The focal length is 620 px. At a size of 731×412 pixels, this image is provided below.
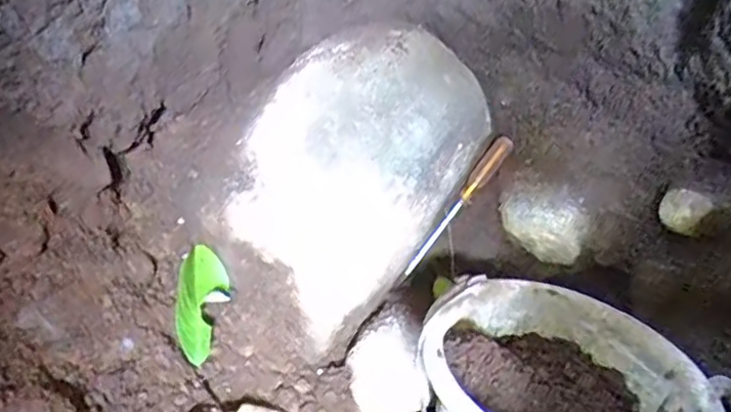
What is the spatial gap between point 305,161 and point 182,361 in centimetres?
22.4

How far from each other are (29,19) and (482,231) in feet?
1.587

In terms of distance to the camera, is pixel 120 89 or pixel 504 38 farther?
pixel 504 38

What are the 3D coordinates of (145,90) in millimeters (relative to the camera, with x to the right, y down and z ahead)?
(-217, -114, 611)

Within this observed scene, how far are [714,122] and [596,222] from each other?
14.8 centimetres

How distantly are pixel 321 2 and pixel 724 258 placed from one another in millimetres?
519

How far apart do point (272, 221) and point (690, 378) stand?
0.409 meters

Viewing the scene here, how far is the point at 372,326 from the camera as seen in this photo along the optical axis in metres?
0.620

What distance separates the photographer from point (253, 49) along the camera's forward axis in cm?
71.0

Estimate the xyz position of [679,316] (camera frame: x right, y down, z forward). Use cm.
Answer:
(32.2, 11.3, 63.4)

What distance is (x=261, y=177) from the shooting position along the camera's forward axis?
65.0 centimetres

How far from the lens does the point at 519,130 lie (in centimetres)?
70.7

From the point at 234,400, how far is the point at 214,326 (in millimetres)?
76

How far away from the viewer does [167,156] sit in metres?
0.695

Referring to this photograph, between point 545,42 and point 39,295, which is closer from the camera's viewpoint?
point 39,295

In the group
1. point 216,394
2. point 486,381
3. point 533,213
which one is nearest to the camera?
point 486,381

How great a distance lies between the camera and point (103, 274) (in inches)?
22.12

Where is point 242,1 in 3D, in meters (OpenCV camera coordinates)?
(-0.131, -0.216, 0.655)

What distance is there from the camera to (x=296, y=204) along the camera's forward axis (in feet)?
2.063

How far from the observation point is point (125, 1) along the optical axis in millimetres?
571

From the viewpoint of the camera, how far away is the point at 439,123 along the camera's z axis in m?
0.606

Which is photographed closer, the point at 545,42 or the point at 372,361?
the point at 372,361

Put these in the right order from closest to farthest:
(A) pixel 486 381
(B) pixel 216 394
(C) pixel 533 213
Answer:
(A) pixel 486 381, (B) pixel 216 394, (C) pixel 533 213
